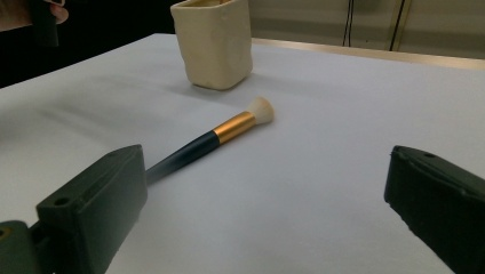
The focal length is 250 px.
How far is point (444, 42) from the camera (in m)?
1.163
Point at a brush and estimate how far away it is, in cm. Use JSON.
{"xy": [257, 114], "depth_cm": 26.3}
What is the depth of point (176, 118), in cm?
30.3
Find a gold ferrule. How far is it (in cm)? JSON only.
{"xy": [236, 126], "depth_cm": 25.3}
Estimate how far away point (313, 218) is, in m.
0.174
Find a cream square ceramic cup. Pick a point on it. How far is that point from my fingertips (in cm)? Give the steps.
Where the fingertips would meet: at (261, 151), depth ≈ 11.2 cm
Cream square ceramic cup: at (213, 25), depth ≈ 28.9 cm
Ahead = object depth - fingertip depth = 28.9 - 11.2 = 17.7 cm
Right of the fingertips ≈ -4.3 cm
Down from the fingertips ≈ -13.6 cm
Distance = √(ahead² + right² + down²) = √(17.7² + (-4.3)² + (-13.6)²) = 22.7 cm
